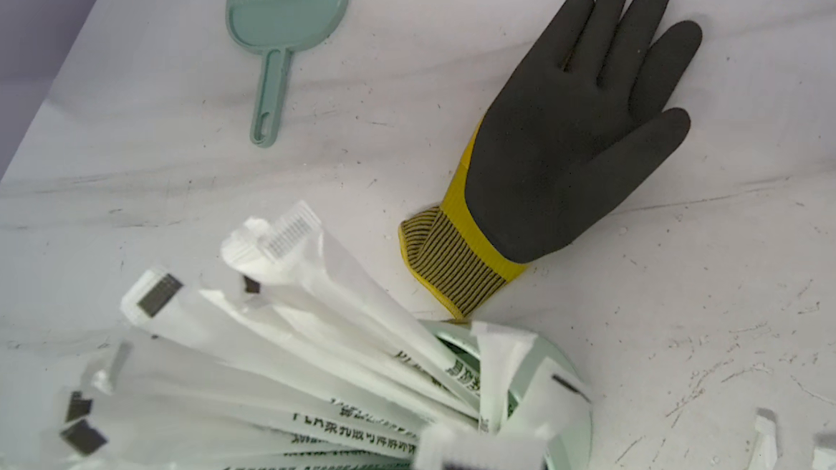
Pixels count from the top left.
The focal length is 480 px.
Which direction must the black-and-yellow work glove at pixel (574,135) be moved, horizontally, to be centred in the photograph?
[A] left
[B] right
[A] left
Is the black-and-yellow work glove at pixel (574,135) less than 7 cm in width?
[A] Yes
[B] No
[B] No
